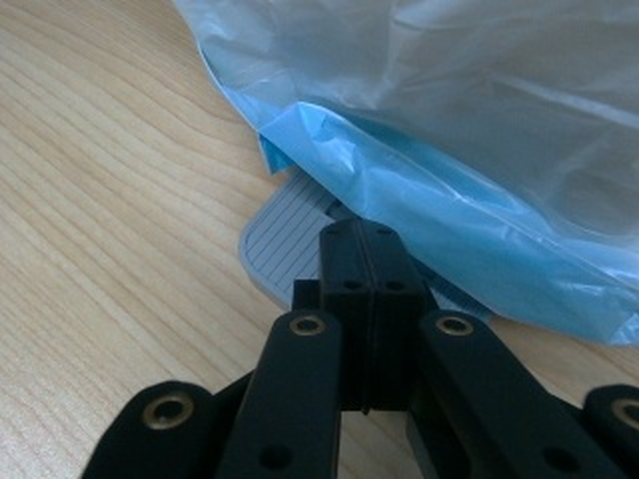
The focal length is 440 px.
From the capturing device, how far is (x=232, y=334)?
0.387ft

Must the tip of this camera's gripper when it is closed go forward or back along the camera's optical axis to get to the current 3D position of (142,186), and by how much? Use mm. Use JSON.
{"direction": "forward", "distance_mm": 33}

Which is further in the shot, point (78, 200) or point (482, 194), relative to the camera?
point (78, 200)

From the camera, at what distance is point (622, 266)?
0.074m

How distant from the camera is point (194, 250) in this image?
13.2 cm

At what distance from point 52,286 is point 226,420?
9.1 cm

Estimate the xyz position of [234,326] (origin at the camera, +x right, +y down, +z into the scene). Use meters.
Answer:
(-0.023, 0.024, 0.119)

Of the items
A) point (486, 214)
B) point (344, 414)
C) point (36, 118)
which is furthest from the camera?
point (36, 118)

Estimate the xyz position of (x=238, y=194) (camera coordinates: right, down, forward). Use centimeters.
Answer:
(-2.7, -1.5, 14.5)

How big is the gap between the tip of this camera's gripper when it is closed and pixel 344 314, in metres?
0.039

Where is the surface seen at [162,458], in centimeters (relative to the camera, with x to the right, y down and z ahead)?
(-1.8, 2.5, 5.0)

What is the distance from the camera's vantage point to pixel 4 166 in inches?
5.91

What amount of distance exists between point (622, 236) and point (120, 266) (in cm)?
12.4

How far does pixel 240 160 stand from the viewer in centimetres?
15.3

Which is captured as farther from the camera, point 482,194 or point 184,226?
point 184,226

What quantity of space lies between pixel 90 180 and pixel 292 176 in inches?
2.85

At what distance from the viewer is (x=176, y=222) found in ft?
0.452

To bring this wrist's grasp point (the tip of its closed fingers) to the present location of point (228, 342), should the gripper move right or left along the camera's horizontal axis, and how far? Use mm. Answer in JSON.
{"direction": "left", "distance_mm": 31}

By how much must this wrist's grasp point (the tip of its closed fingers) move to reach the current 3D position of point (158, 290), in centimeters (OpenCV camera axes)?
(-5.3, 0.8, 1.2)

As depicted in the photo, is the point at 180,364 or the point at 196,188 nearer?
the point at 180,364

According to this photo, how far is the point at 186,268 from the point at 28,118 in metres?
0.097

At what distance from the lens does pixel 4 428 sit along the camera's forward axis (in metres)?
0.104

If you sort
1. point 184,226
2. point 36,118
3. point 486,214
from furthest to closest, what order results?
point 36,118, point 184,226, point 486,214

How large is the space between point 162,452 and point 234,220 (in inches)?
3.70

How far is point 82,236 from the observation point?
5.29 inches

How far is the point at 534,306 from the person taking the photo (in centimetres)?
8.6

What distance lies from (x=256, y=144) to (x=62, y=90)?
3.42 inches
